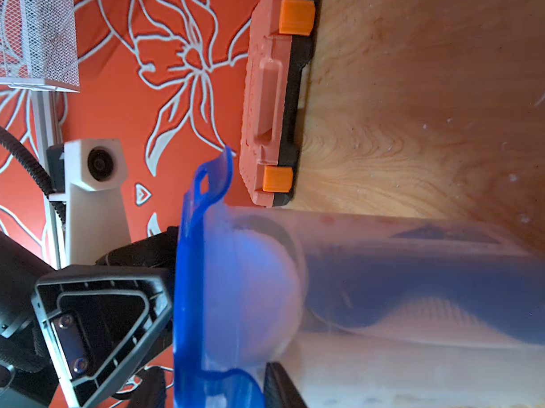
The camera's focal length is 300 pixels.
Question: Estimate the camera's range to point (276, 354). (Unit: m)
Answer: Around 0.096 metres.

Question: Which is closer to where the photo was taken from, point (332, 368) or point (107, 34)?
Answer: Point (332, 368).

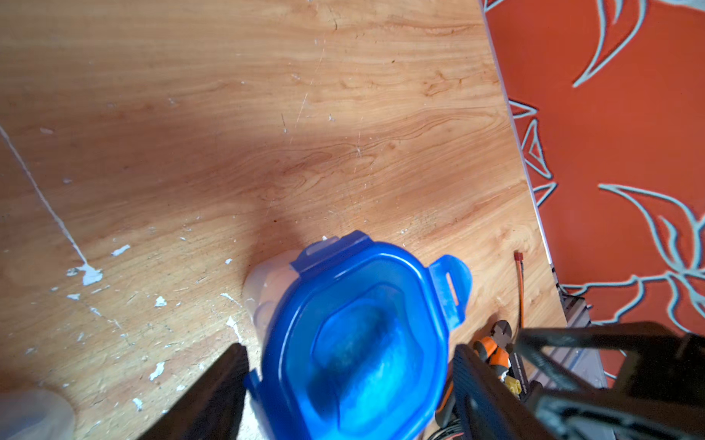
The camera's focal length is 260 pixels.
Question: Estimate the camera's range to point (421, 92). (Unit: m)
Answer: Around 0.329 metres.

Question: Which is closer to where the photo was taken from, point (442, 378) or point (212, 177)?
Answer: Point (442, 378).

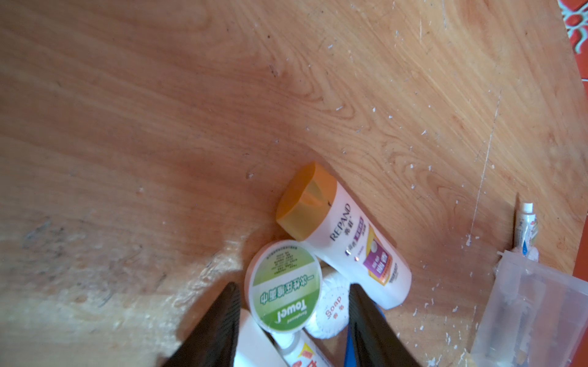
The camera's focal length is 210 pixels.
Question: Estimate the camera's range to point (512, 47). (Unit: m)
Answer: Around 0.249 metres.

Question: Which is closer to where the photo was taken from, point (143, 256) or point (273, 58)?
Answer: Point (143, 256).

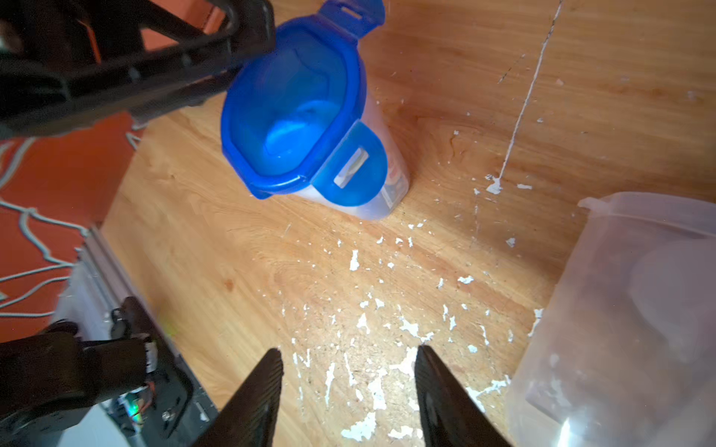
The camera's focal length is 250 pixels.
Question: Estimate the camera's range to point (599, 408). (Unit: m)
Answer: Around 0.165 metres.

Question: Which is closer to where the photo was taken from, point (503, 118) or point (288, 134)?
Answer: Point (288, 134).

